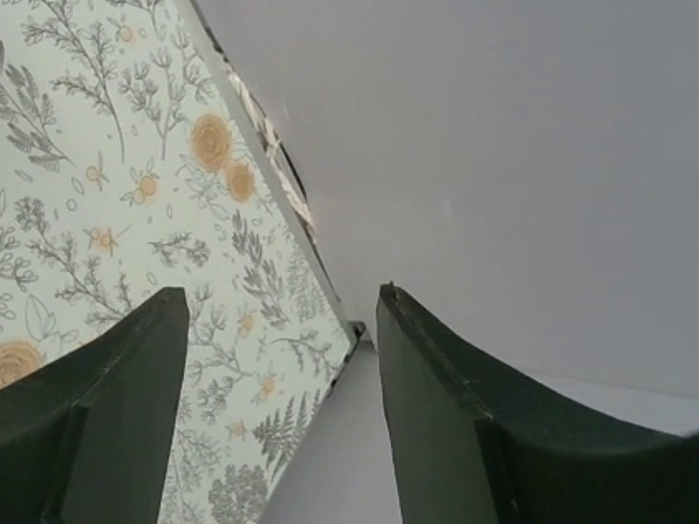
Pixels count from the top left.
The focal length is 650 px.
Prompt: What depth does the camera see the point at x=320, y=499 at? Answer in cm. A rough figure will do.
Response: 56 cm

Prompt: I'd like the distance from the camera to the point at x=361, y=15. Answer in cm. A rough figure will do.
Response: 42 cm

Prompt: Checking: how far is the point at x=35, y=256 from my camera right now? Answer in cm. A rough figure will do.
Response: 34 cm

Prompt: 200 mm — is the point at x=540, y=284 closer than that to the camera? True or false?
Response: false

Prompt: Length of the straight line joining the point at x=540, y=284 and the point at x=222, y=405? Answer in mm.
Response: 258 mm

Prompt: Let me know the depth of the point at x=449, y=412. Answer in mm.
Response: 85 mm

